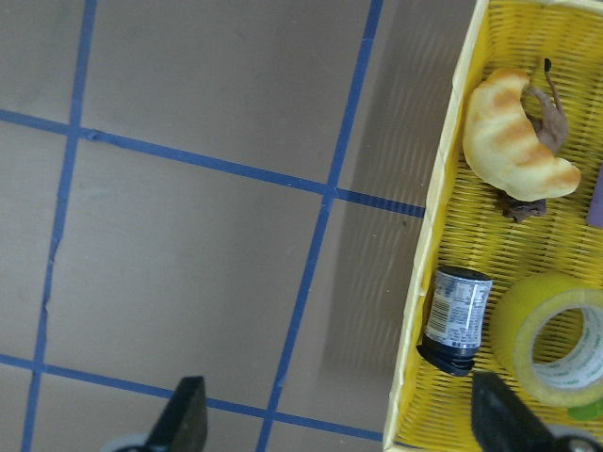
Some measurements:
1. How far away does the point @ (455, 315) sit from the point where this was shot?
371 millimeters
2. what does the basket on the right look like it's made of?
It looks like it's made of woven or textured yellow material, possibly plastic or fabric.
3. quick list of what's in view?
yellow basket, bread-like item, tape roll, small black-and-white cylinder, brown animal-like figure, gridded table, gripper fingers
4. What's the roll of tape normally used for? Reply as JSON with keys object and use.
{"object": "roll of tape", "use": "sticking or sealing things together"}
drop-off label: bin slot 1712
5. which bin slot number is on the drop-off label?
The drop-off label says bin slot 1712.
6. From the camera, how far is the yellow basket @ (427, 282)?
371 millimeters
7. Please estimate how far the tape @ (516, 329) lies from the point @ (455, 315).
57 millimeters
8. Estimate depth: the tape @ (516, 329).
378 millimeters
